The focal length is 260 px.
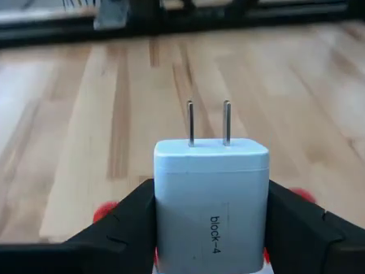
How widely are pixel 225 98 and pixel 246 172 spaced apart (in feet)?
0.725

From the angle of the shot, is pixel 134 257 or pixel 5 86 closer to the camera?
pixel 134 257

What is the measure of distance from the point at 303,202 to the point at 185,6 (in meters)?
0.427

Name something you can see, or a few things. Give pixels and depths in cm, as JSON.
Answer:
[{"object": "white plug-in charger block", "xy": [210, 206], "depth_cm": 8.0}]

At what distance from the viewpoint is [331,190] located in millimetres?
200

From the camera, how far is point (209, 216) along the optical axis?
0.264 ft

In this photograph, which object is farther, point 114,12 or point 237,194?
point 114,12

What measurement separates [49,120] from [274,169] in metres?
0.228

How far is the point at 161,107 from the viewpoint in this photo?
28.5 centimetres

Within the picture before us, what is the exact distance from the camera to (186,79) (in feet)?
1.060

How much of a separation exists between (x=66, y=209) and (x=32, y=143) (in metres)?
0.092

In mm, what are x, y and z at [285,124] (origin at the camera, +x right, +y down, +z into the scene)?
(101, -12, 257)

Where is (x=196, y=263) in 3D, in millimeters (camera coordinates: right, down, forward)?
(4, 40, 82)

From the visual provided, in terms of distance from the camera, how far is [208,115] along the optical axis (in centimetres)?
27.2

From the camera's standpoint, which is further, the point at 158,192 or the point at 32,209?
the point at 32,209

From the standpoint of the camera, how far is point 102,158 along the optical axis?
0.769 ft

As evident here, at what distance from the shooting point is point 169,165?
0.260 feet

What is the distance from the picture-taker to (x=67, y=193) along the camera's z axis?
0.209m
